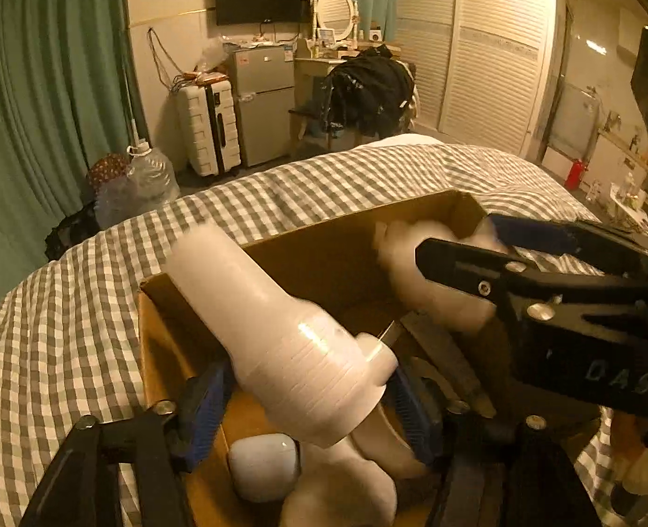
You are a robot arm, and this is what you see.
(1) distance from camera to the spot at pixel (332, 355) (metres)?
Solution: approx. 0.085 m
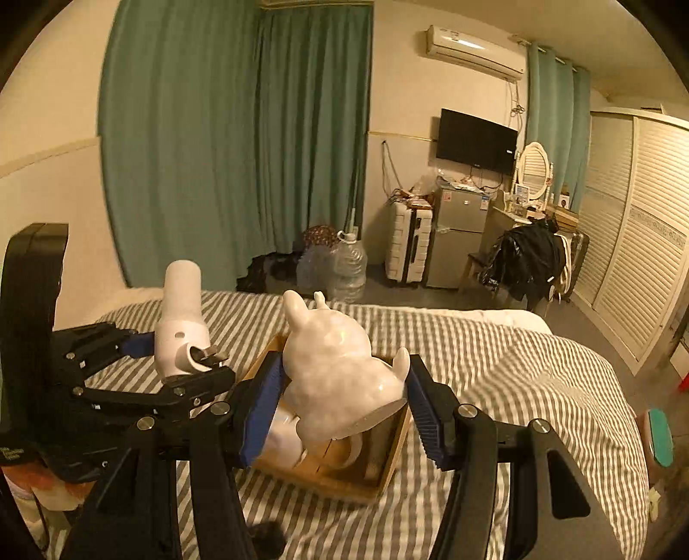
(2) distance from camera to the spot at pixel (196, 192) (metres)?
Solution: approx. 1.165 m
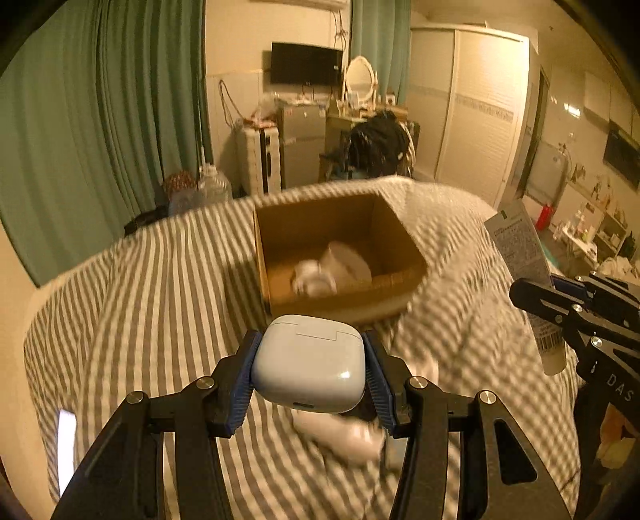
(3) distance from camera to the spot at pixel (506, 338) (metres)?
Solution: approx. 0.256 m
